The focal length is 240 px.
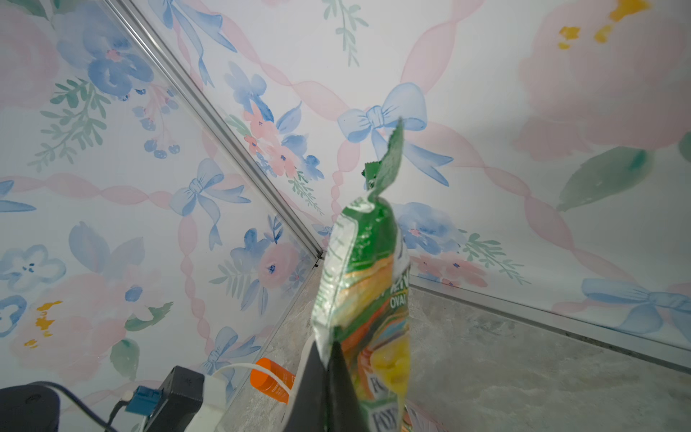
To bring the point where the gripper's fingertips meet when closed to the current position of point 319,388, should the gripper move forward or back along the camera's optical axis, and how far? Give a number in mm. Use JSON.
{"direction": "back", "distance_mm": 26}

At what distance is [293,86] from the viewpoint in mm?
394

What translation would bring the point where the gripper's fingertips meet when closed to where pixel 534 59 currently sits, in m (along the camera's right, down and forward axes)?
(0.185, -0.181, 0.120)

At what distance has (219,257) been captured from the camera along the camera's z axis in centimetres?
62.2

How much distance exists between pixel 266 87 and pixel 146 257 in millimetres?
411

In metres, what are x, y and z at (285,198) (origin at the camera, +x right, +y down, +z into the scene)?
(-0.122, -0.049, 0.703)

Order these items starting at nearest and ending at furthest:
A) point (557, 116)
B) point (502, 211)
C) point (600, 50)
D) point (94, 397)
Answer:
point (600, 50) < point (557, 116) < point (502, 211) < point (94, 397)

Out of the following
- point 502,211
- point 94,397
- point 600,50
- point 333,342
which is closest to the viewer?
point 333,342

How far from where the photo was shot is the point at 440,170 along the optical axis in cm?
34.8

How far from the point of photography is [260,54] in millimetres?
384

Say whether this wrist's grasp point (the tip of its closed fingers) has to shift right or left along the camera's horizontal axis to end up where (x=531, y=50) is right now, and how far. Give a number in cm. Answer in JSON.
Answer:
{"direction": "right", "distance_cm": 18.0}

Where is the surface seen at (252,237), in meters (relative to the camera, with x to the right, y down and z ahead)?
(-0.212, 0.056, 0.682)

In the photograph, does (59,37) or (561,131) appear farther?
(59,37)

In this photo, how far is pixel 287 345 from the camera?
622 millimetres

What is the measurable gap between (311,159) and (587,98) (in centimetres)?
39.4

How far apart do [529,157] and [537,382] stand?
312 mm

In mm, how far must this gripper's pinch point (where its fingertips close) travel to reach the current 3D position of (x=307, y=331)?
574

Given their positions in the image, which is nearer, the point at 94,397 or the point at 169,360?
the point at 94,397

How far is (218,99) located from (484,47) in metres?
0.50

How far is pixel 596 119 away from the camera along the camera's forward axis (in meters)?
0.22

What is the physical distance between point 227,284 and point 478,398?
0.57 m

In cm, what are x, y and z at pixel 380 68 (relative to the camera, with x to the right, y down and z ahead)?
(6.5, -16.9, 29.6)

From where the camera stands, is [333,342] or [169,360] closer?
[333,342]

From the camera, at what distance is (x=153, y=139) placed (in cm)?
51.3

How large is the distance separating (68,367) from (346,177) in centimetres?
60.4

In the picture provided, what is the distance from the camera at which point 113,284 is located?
0.47 metres

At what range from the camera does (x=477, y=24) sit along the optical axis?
0.720 ft
